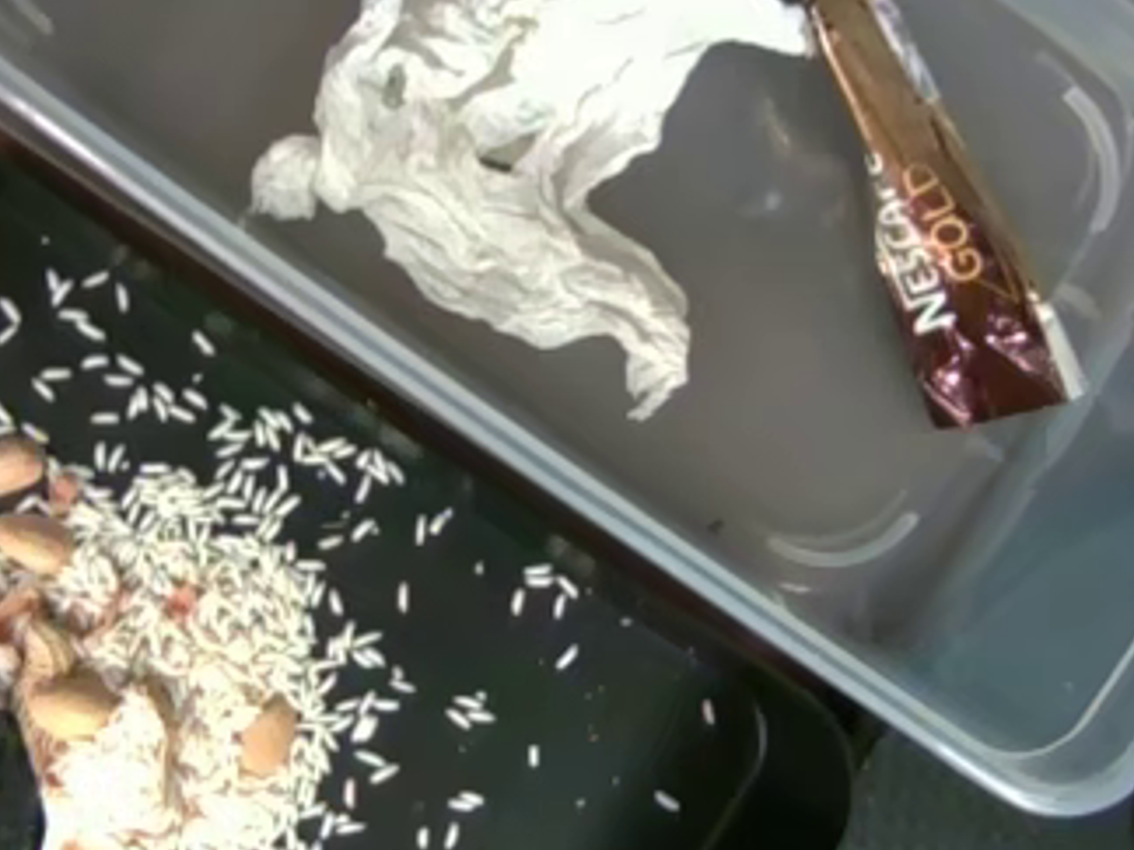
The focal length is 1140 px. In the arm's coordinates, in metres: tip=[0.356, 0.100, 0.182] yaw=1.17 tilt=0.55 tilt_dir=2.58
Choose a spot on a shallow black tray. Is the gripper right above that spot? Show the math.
Shallow black tray: at (530, 788)
Where the gripper would land: (514, 570)
Offset right in the picture ≈ 0.005 m
Offset up in the picture ≈ -0.053 m
Picture right, in the arm's axes = (cos(yaw), sin(yaw)) = (cos(1.17), sin(1.17)) = (0.390, 0.921)
Picture up, in the arm's axes = (-sin(yaw), cos(yaw)) = (-0.921, 0.390)
Move = offset right · picture right + offset up · picture up = 0.005 · (0.390, 0.921) + (-0.053) · (-0.921, 0.390) = (0.051, -0.016) m
Goal = tip + move = (0.356, 0.100) + (0.051, -0.016) = (0.407, 0.084) m
Distance to move = √(0.051² + (-0.016)²) = 0.053 m
Lined up (within 0.02 m)? 0.053 ≥ 0.02, so no
